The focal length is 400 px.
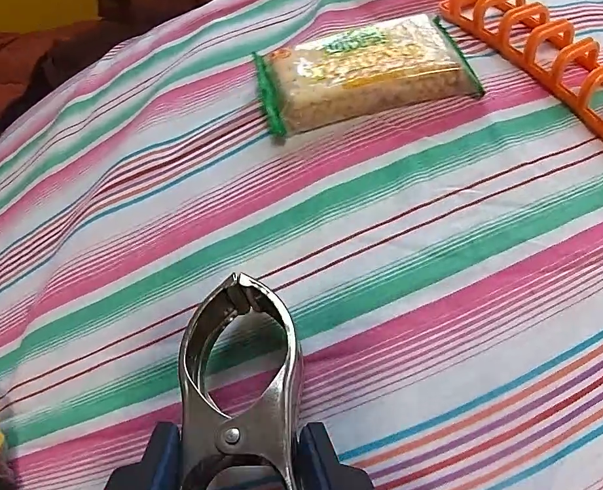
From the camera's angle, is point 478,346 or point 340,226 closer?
point 478,346

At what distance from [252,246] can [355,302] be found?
48 mm

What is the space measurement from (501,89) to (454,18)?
57 mm

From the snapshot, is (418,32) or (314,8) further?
(314,8)

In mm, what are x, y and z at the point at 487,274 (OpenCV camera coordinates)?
(67, 8, 134)

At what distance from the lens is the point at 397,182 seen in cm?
15.8

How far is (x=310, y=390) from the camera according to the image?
0.130 meters

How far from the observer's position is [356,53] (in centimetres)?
17.1

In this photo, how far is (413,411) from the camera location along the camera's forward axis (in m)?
0.119

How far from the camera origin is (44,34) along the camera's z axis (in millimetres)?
354

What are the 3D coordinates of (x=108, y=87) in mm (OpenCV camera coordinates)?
(-130, -119, 249)

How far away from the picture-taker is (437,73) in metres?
0.158

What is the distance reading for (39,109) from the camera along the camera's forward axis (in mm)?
279

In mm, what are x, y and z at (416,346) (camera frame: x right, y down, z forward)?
(39, 32, 129)

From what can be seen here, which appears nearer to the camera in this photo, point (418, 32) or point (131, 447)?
point (131, 447)

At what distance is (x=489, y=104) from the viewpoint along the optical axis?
16.5 cm

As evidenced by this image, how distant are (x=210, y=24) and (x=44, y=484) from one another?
0.294m

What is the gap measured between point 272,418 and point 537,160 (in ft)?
0.479

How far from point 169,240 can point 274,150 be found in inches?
2.43

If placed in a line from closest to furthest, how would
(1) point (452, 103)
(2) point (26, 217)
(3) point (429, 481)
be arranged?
(3) point (429, 481), (1) point (452, 103), (2) point (26, 217)

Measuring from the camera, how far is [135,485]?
74mm

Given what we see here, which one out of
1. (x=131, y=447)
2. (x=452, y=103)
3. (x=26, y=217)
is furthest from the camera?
(x=26, y=217)

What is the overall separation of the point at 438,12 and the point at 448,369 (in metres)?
0.193
